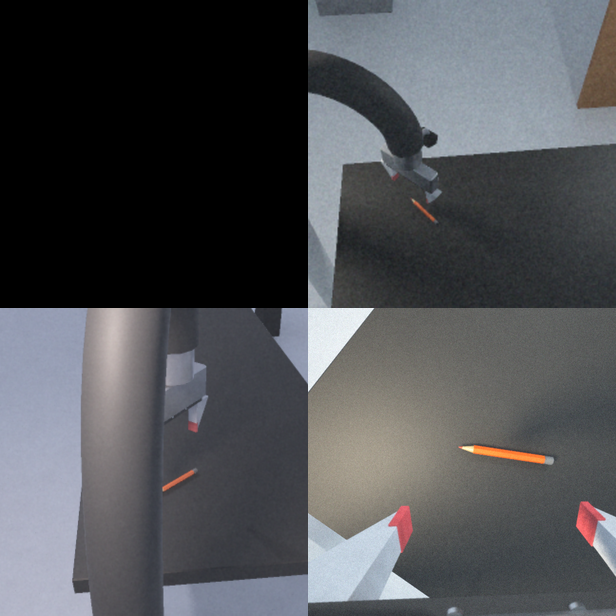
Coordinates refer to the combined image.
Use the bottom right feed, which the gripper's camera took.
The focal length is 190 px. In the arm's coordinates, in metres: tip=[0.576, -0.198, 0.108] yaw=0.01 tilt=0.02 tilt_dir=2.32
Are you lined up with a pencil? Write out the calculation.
Pencil: at (509, 454)
Where the gripper would land: (488, 464)
Offset right in the image ≈ 0.020 m
Offset up in the image ≈ 0.012 m
Image right, in the arm's axes = (cos(yaw), sin(yaw)) = (cos(0.01), sin(0.01)) = (1.000, 0.010)
Image up, in the arm's axes = (-sin(yaw), cos(yaw)) = (-0.010, 1.000)
Move = offset right × image right + offset up × image up = 0.020 × (1.000, 0.010) + 0.012 × (-0.010, 1.000) = (0.020, 0.012) m
New position = tip + move = (0.576, -0.198) + (0.020, 0.012) = (0.596, -0.186) m
Distance to move = √(0.020² + 0.012²) = 0.023 m
Lined up (within 0.02 m)? 0.023 ≥ 0.02, so no
